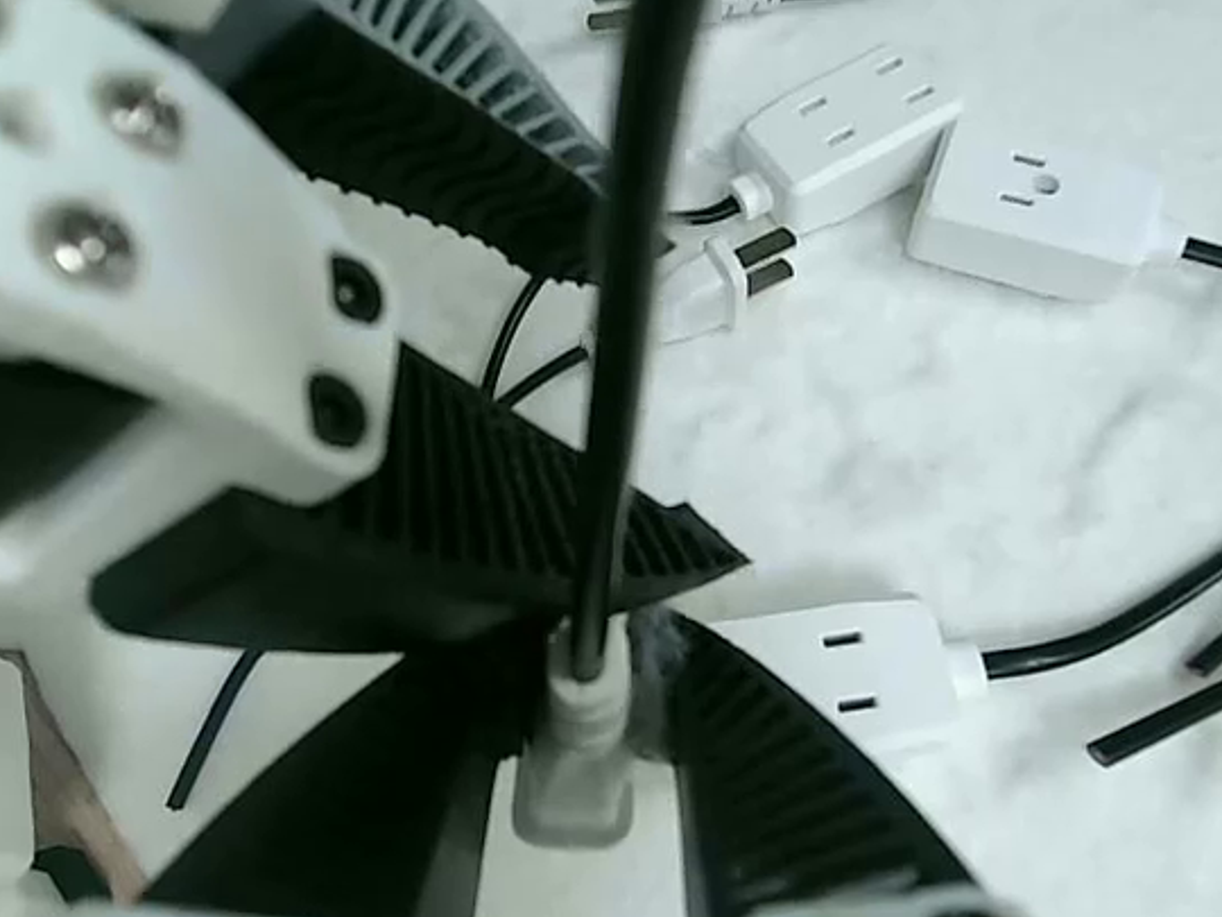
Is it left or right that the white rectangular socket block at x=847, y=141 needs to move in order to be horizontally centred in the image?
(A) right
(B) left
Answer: B
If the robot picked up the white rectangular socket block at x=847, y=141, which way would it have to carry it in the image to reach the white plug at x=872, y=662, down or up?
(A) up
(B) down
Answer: B
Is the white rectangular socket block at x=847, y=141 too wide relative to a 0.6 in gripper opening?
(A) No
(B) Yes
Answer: B
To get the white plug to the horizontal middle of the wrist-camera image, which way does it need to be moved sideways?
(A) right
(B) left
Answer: B
